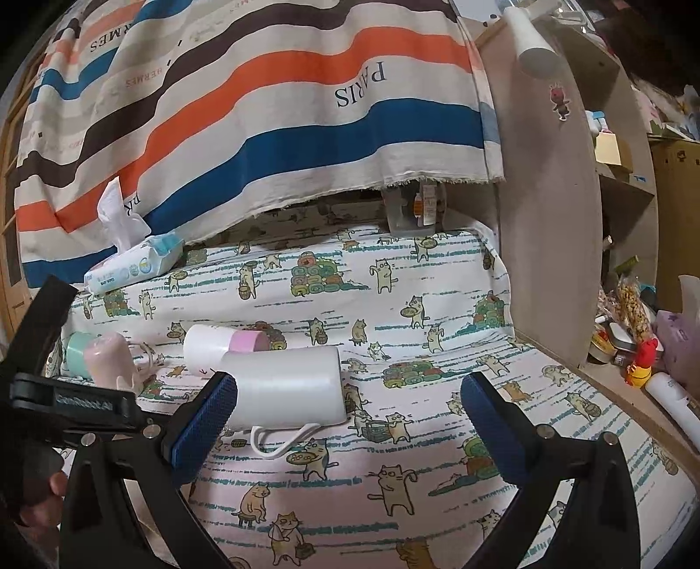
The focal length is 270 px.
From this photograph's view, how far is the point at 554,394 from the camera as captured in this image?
218 mm

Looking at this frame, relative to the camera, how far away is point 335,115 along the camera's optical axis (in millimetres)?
355

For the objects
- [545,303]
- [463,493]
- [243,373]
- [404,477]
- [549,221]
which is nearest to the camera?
[463,493]

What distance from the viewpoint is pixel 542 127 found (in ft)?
0.765

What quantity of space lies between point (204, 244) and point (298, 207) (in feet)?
0.691

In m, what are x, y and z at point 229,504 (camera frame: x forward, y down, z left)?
(0.149, 0.165, 0.095)

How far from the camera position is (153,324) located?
0.368 m

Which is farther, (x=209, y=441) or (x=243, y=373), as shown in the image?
(x=243, y=373)

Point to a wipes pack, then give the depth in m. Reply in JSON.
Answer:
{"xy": [131, 263], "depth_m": 0.344}

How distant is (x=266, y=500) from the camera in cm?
15.7

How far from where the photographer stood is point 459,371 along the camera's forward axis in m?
0.307

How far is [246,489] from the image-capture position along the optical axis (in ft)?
0.543

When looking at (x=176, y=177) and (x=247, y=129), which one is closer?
(x=247, y=129)

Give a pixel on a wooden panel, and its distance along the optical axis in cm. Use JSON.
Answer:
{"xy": [546, 219], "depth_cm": 27.9}

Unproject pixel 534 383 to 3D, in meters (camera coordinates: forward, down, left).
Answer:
(0.248, 0.102, -0.215)

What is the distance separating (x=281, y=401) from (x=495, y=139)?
434 mm

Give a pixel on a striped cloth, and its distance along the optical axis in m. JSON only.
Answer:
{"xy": [263, 110], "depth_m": 0.296}

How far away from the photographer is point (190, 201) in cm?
39.7

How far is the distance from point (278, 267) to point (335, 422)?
238 mm

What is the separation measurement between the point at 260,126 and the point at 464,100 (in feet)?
0.983
